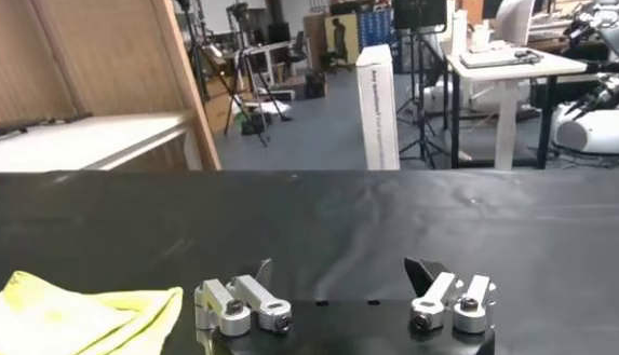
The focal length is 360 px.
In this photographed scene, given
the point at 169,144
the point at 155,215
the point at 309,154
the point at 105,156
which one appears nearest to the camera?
the point at 155,215

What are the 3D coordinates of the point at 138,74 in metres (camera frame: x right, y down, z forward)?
(-0.776, -0.466, 1.645)

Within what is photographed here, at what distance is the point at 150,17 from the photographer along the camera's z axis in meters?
1.530

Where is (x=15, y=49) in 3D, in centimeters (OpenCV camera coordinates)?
(-156.5, -68.4, 195.0)

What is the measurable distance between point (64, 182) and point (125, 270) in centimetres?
45.6

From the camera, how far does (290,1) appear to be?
20.375 feet

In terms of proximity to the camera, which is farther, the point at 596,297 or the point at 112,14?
the point at 112,14

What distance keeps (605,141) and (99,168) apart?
8.848 feet

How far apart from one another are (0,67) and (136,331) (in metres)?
2.268

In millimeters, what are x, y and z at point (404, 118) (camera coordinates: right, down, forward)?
(1019, -634, 3785)

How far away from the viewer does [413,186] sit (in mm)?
520

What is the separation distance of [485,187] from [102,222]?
577 mm

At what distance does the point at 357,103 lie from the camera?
459.8cm

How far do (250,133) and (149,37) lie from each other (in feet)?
8.050

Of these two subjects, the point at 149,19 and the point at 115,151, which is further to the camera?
the point at 149,19

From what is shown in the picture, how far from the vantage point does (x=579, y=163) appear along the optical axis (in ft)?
7.141

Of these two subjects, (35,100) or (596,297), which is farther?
(35,100)

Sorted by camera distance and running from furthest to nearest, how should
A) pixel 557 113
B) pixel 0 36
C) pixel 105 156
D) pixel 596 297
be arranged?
pixel 557 113 → pixel 0 36 → pixel 105 156 → pixel 596 297

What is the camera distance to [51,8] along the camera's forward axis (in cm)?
158.5

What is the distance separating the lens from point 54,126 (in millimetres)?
1494

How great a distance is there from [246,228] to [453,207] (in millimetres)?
273

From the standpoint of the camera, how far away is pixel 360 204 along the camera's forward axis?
493 millimetres

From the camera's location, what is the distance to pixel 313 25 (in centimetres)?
608.5
